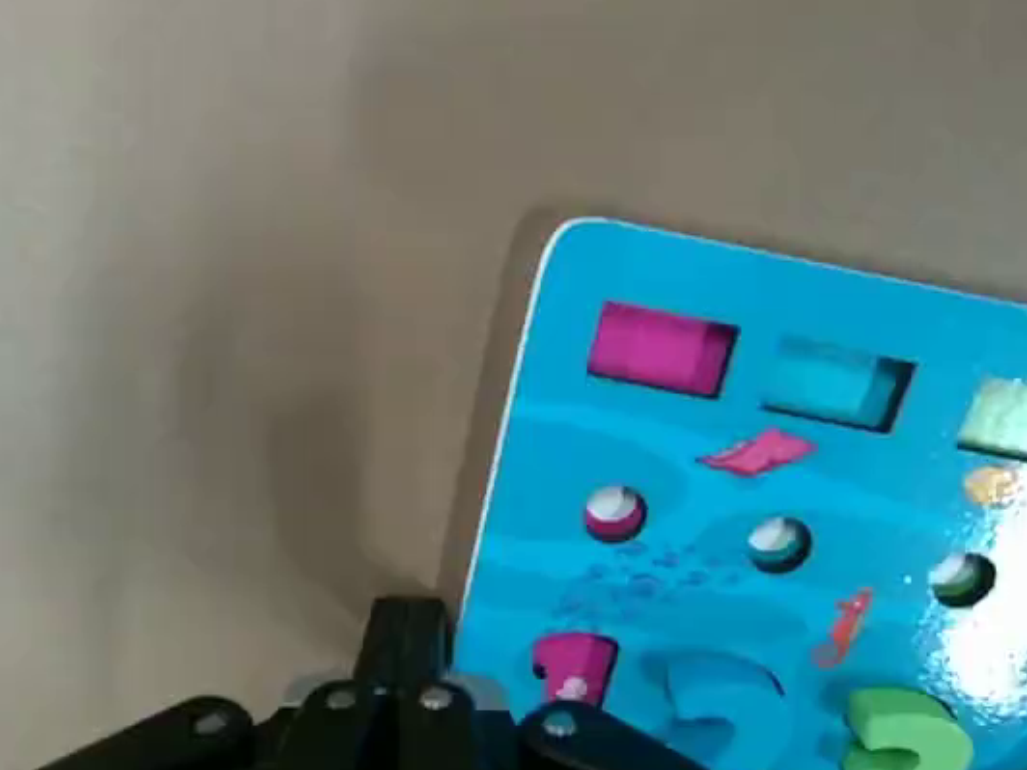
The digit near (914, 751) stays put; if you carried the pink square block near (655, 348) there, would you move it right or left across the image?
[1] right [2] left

[1]

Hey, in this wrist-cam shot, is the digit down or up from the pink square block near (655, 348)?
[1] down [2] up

[1]

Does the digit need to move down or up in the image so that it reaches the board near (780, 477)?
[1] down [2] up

[2]

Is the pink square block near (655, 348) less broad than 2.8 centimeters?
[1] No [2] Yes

[2]

